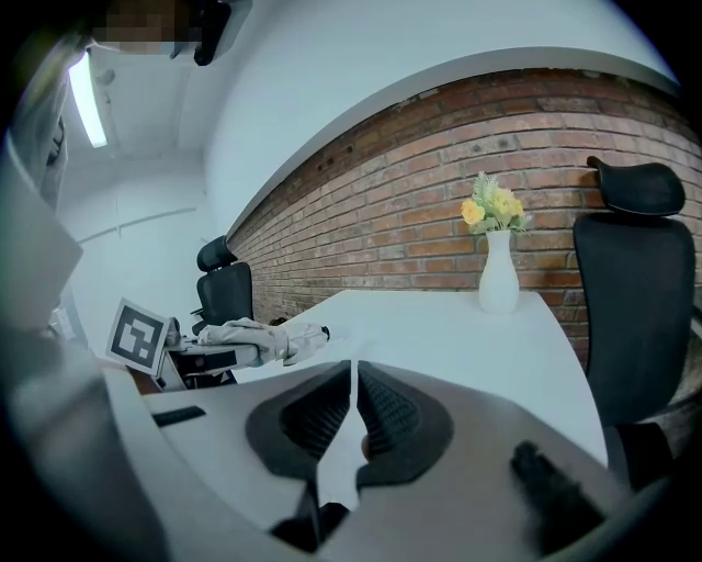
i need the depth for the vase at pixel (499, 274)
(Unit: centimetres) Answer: 31.8 cm
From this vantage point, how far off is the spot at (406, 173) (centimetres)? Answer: 51.1 cm
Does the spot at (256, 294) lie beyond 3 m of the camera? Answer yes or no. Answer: No
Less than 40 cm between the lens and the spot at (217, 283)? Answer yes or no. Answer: No
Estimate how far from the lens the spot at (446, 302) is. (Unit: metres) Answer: 0.482 m
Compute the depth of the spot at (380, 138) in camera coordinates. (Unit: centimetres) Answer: 51.3 cm
